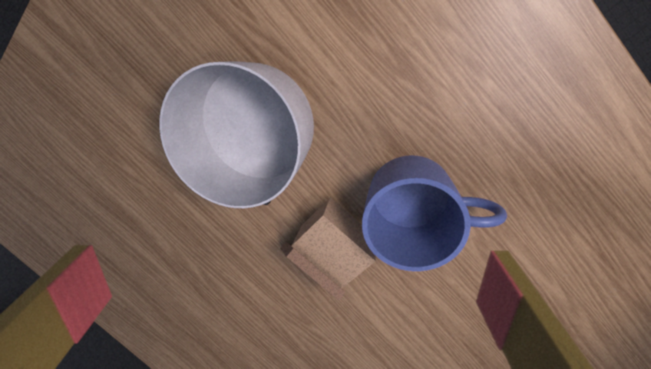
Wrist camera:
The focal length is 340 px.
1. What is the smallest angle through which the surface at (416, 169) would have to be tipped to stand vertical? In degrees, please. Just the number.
1
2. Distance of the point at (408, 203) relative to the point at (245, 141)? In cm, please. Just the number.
19.8
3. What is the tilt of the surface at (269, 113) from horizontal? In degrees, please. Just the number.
0
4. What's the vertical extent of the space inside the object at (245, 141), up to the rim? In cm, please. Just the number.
7.1
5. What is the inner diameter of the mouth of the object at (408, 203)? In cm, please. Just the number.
8.6
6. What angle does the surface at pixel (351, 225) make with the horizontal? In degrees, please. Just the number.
90
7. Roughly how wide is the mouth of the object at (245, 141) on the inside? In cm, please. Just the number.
13.3
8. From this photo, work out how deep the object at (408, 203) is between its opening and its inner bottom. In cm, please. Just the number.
7.4
